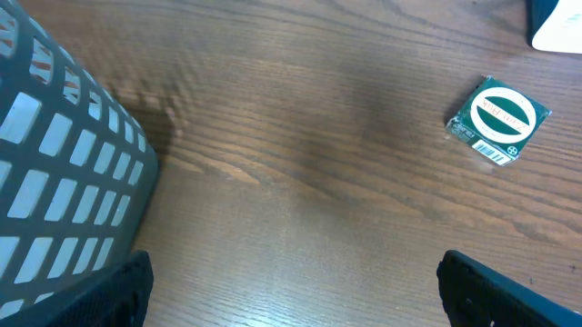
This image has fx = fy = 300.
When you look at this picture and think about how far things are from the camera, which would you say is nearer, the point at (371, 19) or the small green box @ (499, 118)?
the small green box @ (499, 118)
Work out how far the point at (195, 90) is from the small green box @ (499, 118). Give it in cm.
~31.6 centimetres
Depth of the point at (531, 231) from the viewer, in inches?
~10.5 inches
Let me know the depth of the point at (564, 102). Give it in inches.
~11.7 inches
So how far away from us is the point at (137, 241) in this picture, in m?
~0.296 metres
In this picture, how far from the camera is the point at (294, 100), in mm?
~326 millimetres
